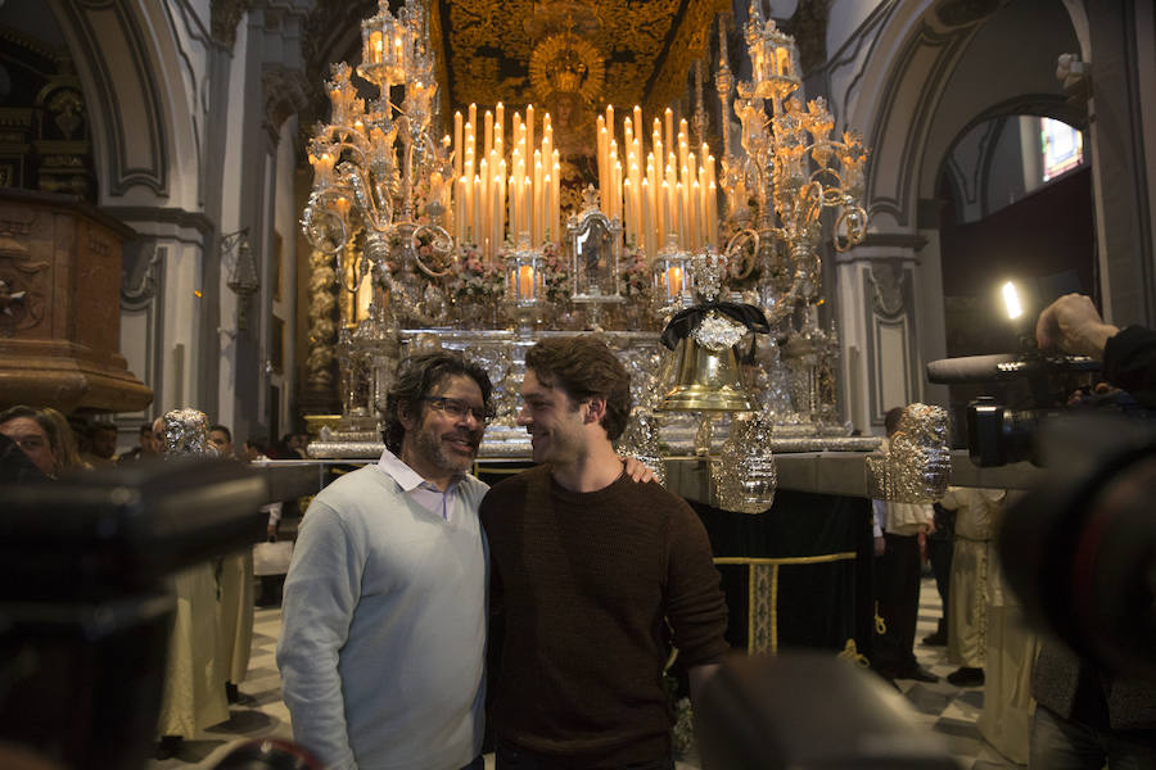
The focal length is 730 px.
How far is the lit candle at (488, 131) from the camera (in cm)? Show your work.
Edge pixels: (489, 110), (489, 154)
Actual size ≈ 31.1 cm
Size in the image = 154 − 110 = 44 px
Distance from the camera = focal length × actual size / size in the image = 730 × 31.1 / 44 = 516.0 cm
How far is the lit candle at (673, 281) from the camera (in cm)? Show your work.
Edge pixels: (670, 263), (670, 304)
Actual size ≈ 25.7 cm
Size in the image = 304 − 263 = 41 px
Distance from the camera = focal length × actual size / size in the image = 730 × 25.7 / 41 = 457.6 cm
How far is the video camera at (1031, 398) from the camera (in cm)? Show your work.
Edge pixels: (929, 381), (1099, 365)
Actual size ≈ 28.4 cm
Size in the image = √((1099 − 929)² + (381 − 365)²) = 171 px
Distance from the camera = focal length × actual size / size in the image = 730 × 28.4 / 171 = 121.2 cm
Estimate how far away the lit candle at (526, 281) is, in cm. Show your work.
Edge pixels: (526, 264), (526, 302)
Actual size ≈ 23.4 cm
Size in the image = 302 − 264 = 38 px
Distance from the camera = focal length × actual size / size in the image = 730 × 23.4 / 38 = 449.5 cm
